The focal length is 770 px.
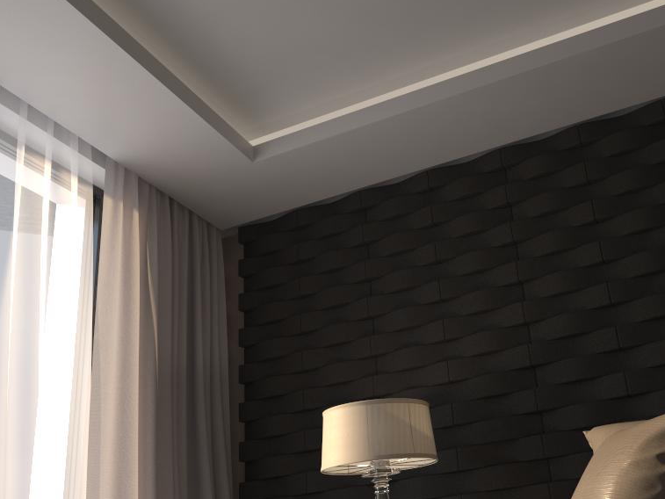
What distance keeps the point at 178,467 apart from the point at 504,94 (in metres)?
2.26

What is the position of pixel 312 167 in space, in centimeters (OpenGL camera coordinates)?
(-10, 41, -389)

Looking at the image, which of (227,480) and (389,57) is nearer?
(389,57)

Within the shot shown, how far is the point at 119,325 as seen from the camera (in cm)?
360

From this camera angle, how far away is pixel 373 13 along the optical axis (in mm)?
3077

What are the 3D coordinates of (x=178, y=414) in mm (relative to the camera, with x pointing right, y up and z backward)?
(-718, -780, -3827)

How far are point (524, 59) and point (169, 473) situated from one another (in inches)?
94.1

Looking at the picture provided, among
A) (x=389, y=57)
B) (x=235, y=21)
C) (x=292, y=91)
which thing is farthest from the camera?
(x=292, y=91)

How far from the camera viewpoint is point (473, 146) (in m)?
3.74

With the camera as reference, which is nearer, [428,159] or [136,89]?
[136,89]

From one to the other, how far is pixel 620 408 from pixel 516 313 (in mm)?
626

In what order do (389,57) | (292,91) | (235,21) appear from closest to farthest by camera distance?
1. (235,21)
2. (389,57)
3. (292,91)

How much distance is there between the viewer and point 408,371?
3701mm

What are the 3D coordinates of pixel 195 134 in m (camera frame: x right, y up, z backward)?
(-0.60, 0.51, -3.56)

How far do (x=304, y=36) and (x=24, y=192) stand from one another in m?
1.27

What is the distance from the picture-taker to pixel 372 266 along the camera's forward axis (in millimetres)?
3949

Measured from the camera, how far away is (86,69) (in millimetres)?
3096

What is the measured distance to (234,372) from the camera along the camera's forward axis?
4.33m

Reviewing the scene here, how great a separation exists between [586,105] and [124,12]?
1979mm

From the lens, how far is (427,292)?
12.3 feet

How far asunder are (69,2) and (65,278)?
3.74 feet

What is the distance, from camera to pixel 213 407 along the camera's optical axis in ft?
13.4
